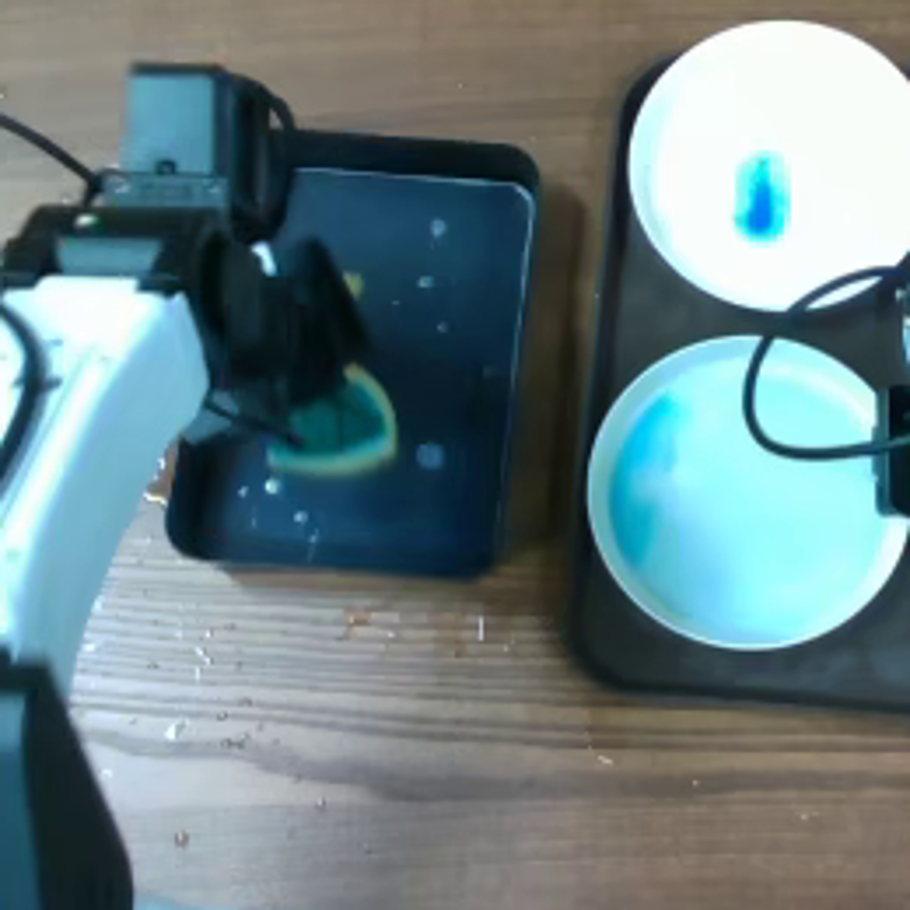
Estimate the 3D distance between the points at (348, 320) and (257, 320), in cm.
12.6
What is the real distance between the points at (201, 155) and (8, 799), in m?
0.310
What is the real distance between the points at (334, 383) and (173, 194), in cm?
15.9
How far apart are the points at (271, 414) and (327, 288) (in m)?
0.067
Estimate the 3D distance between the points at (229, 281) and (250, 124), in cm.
10.6
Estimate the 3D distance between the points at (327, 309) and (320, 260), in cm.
2.4
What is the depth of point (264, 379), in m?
0.728
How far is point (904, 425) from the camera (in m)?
0.815
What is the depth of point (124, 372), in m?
0.540
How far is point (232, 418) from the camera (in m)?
0.765
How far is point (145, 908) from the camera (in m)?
0.578
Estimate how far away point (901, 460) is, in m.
0.812
